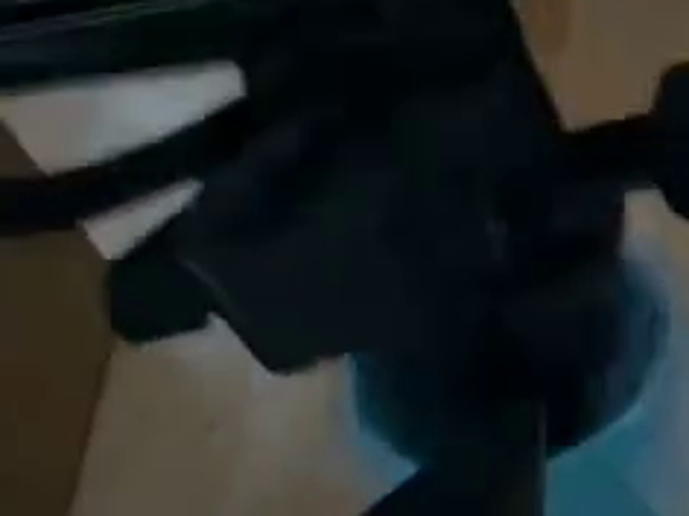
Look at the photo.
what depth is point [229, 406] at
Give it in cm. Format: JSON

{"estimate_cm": 41.4}

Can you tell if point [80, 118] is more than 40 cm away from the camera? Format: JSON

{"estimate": true}

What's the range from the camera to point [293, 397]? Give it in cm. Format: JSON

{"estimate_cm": 40.5}

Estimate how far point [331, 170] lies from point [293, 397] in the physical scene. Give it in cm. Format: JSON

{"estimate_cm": 24.3}

